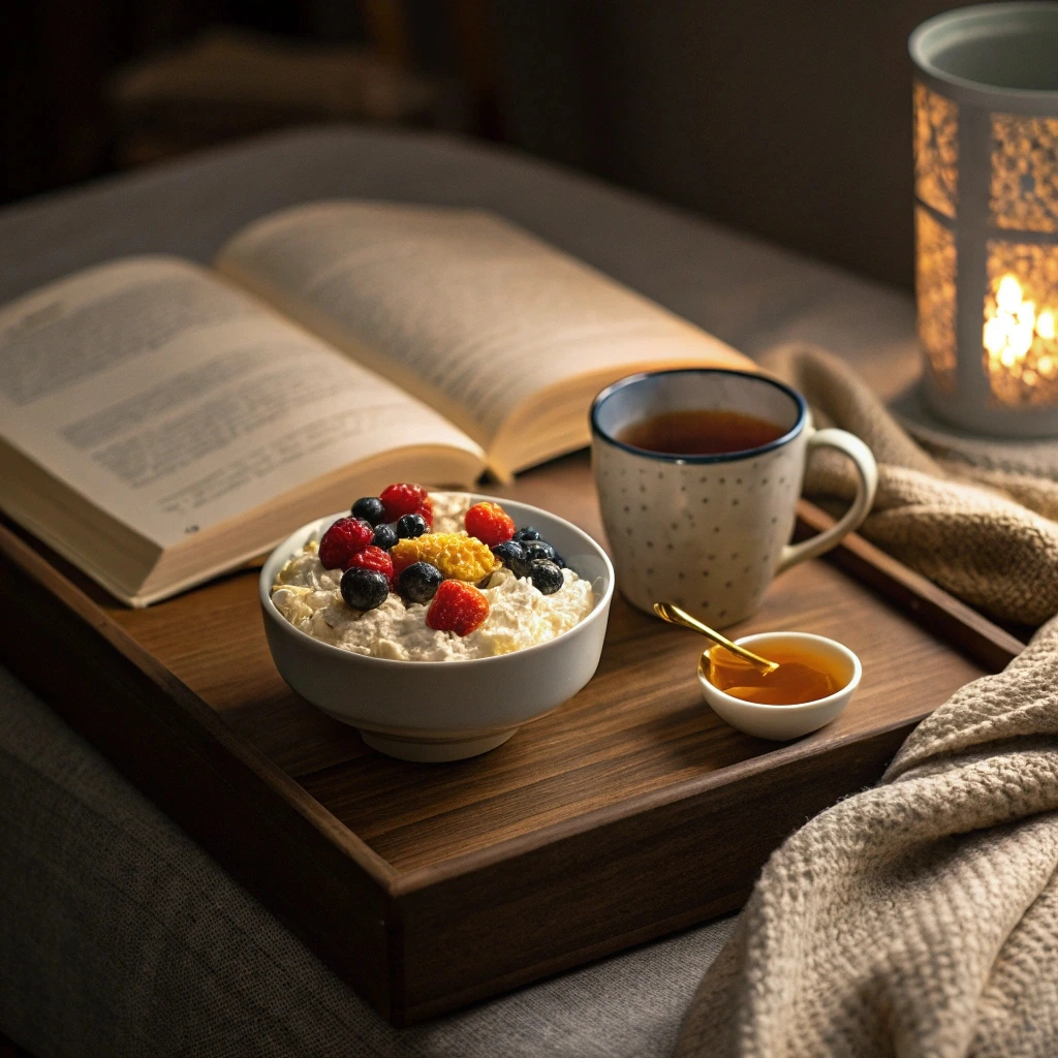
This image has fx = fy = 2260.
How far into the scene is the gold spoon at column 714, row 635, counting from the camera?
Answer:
86.4 centimeters
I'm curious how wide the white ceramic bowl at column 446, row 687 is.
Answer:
11.1 centimeters
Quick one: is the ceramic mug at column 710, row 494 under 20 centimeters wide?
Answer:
yes
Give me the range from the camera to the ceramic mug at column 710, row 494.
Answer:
90.2 centimeters
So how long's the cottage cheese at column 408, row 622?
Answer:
11.5 centimeters
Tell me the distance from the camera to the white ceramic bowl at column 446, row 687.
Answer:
79.2 centimeters
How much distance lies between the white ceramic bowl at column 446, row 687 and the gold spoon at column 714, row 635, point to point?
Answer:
12.4 centimeters
